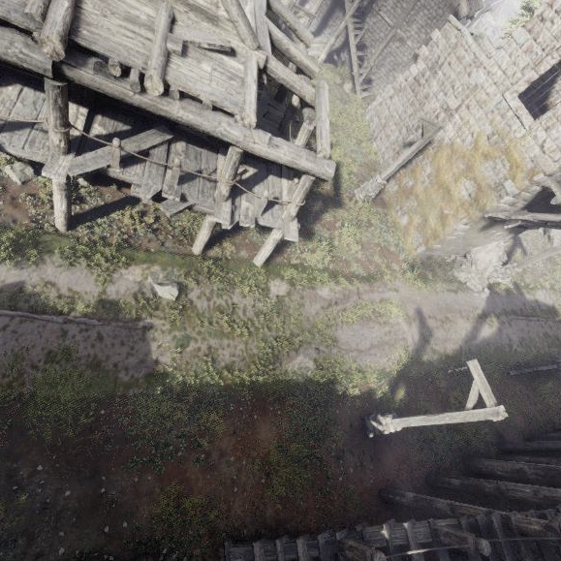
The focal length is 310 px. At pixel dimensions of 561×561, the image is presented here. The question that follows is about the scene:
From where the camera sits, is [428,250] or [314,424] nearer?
[314,424]

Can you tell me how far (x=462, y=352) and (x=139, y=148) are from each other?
1662cm

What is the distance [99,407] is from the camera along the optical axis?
7996mm

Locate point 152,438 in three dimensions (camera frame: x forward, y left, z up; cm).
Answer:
(826, 354, -437)

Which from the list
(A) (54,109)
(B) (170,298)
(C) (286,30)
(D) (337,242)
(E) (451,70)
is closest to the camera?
(A) (54,109)

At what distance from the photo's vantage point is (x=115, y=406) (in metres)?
8.19

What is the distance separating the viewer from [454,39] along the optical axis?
17.1m

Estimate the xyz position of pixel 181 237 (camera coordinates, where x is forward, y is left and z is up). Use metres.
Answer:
(11.61, 3.74, 1.58)

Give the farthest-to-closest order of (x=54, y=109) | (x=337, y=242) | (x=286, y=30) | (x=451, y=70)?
(x=286, y=30)
(x=451, y=70)
(x=337, y=242)
(x=54, y=109)

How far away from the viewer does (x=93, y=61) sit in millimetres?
6542

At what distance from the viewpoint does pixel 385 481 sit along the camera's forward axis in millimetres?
10916

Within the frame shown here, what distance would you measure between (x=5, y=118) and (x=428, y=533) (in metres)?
14.3

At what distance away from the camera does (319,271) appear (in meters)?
14.1

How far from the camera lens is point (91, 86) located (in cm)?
671

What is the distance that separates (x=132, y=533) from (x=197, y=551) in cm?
169

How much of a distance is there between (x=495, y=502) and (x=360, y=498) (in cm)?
652

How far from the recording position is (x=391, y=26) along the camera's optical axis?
909 inches

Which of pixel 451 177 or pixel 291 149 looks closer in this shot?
pixel 291 149

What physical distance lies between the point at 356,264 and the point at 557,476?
10.4 m

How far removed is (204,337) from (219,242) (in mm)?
4149

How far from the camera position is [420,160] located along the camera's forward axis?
56.3ft

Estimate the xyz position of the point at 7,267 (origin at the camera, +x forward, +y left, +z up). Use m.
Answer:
(8.28, 7.54, 0.33)

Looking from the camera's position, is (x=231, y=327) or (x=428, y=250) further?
(x=428, y=250)
